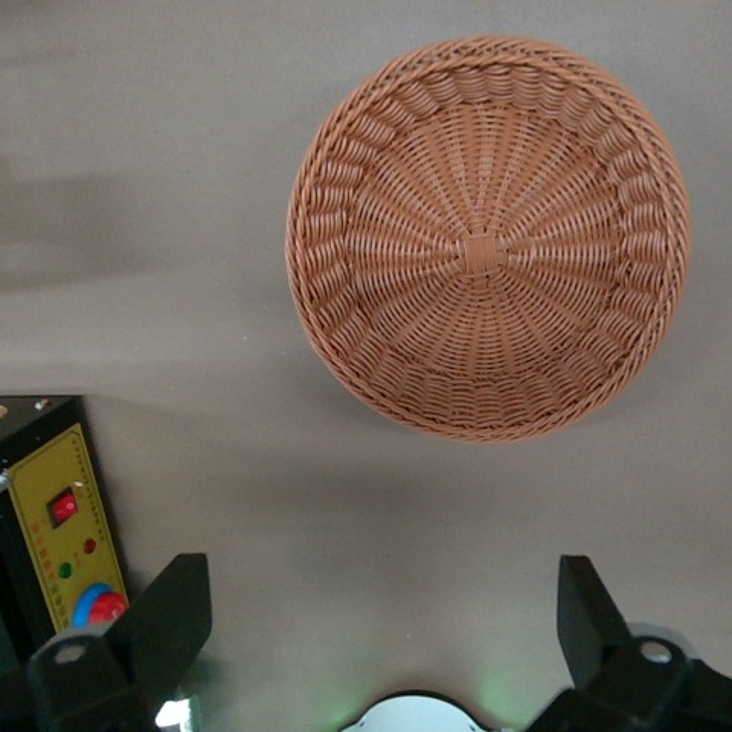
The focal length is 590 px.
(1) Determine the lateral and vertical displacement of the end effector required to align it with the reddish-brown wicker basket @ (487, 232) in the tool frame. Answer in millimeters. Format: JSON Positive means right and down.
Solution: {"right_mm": 57, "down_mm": -112}
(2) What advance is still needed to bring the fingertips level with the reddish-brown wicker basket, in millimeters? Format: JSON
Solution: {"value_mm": 326}
